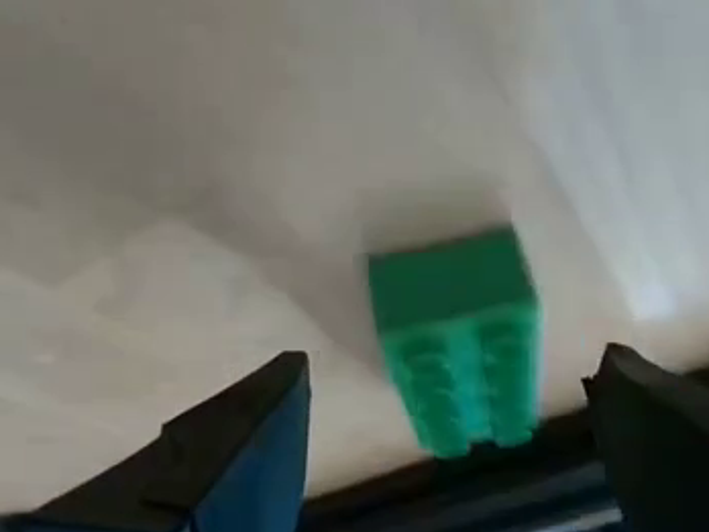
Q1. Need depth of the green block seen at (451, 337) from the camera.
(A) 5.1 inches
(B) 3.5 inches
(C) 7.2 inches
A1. (A) 5.1 inches

